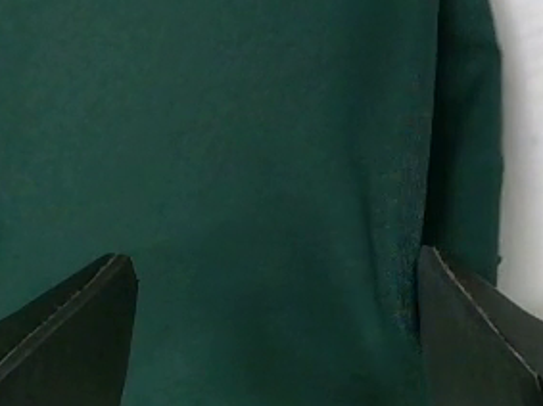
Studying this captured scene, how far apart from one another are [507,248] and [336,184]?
0.04 metres

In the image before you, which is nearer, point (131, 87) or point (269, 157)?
point (269, 157)

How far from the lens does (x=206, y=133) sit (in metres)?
0.21

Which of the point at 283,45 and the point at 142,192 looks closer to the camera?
the point at 283,45

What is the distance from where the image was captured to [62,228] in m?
0.24

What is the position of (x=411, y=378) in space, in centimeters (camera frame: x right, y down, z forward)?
(3.3, 4.1, 17.7)

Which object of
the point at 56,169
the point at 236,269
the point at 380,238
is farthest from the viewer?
the point at 56,169

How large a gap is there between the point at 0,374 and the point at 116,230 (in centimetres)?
13.6

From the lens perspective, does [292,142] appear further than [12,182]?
No

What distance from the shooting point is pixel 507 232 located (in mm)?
181

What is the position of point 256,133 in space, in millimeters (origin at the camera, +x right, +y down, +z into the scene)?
(-4, -18, 198)

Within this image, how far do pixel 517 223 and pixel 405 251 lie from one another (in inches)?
1.15

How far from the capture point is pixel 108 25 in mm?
223

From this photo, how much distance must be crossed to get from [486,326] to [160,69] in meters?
0.14

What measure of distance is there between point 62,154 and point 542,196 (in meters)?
0.14

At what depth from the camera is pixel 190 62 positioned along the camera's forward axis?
0.683ft

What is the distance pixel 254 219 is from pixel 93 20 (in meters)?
0.08

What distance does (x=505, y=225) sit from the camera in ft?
0.59

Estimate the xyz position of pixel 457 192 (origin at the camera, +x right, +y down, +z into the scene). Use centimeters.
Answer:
(4.2, -0.3, 17.2)

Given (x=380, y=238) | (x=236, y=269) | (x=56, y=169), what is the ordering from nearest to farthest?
(x=380, y=238) → (x=236, y=269) → (x=56, y=169)

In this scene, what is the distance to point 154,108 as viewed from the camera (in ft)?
0.71

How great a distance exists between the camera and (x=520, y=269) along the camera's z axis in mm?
180

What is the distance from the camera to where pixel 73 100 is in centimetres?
23.1
